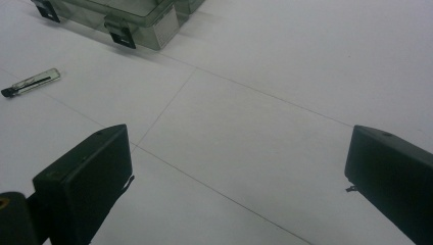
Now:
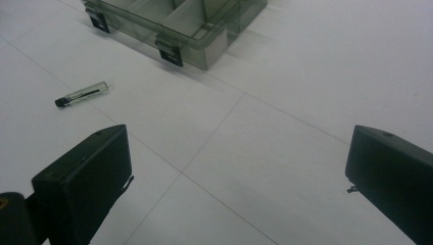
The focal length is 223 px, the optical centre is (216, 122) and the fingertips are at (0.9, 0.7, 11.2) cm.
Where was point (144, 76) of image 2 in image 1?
[97, 60]
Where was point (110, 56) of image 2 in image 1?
[62, 45]
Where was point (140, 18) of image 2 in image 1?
[86, 2]
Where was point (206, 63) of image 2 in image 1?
[158, 43]
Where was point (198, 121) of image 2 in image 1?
[153, 98]
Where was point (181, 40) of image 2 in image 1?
[129, 19]
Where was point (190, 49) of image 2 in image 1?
[141, 30]
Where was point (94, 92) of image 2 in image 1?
[45, 80]
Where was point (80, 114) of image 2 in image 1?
[30, 103]
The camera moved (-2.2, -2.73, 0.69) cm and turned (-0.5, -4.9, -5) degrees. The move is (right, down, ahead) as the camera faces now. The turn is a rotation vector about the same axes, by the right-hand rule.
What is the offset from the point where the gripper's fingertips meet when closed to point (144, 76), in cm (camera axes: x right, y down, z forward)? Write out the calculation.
In image 1: (97, 60)
Lens distortion: small
Without the rotation = (97, 60) rotated by (0.5, 4.9, 5) degrees = (126, 51)
Shift in y = 51 - 76 = -25 px
Pixels from centre = 51 - 122 = -71 px
Depth = (focal length · move down - pixels from centre · move ahead) / shift = (223 · (-2.73) - (-71) · 0.69) / (-25) = (-608.79 - (-48.99)) / (-25) = -559.8 / (-25) = 22.4 cm
Right of the camera = (x - centre x) · depth / focal length = (144 - 216) · 22.4 / 223 = -7.2 cm
Down from the camera = (y - centre y) · depth / focal length = (76 - 122) · 22.4 / 223 = -4.6 cm
Offset = (right, down, depth) - fingertips = (-7.2, -4.6, 22.4) - (0.9, 0.7, 11.2) = (-8.1, -5.3, 11.2) cm
Between the fingers? no
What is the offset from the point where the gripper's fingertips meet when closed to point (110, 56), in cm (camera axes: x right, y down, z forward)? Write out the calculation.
In image 1: (62, 45)
Lens distortion: small
Without the rotation = (62, 45) rotated by (0.5, 4.9, 5) degrees = (95, 35)
Shift in y = 35 - 56 = -21 px
Pixels from centre = 35 - 122 = -87 px
Depth = (focal length · move down - pixels from centre · move ahead) / shift = (223 · (-2.73) - (-87) · 0.69) / (-21) = (-608.79 - (-60.03)) / (-21) = -548.76 / (-21) = 26.1 cm
Right of the camera = (x - centre x) · depth / focal length = (110 - 216) · 26.1 / 223 = -12.4 cm
Down from the camera = (y - centre y) · depth / focal length = (56 - 122) · 26.1 / 223 = -7.7 cm
Offset = (right, down, depth) - fingertips = (-12.4, -7.7, 26.1) - (0.9, 0.7, 11.2) = (-13.3, -8.4, 14.9) cm
Between the fingers? no
